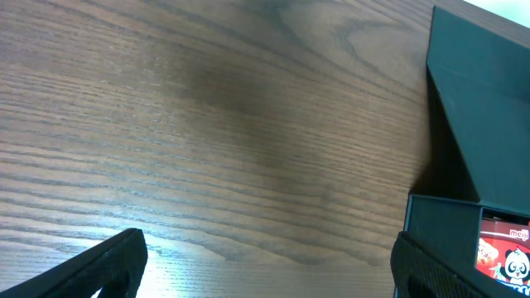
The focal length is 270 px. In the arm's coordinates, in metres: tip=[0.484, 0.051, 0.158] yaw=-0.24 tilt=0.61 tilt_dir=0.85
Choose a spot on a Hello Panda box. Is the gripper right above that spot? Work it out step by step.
Hello Panda box: at (503, 253)
Going straight down, the gripper lands at: (212, 197)
Offset right in the image ≈ 0.249 m
Offset up in the image ≈ -0.048 m
Image right, in the arm's axes = (cos(yaw), sin(yaw)) = (cos(-0.24), sin(-0.24)) = (0.971, -0.238)
Image up, in the arm's axes = (-sin(yaw), cos(yaw)) = (0.238, 0.971)
Move = offset right * image right + offset up * image up = 0.249 * (0.971, -0.238) + (-0.048) * (0.238, 0.971) = (0.230, -0.106) m
New position = tip + move = (0.484, 0.051) + (0.230, -0.106) = (0.714, -0.055) m
Length of the move = sqrt(0.230^2 + (-0.106)^2) = 0.253 m
Lined up (within 0.02 m)? 0.253 >= 0.02, so no
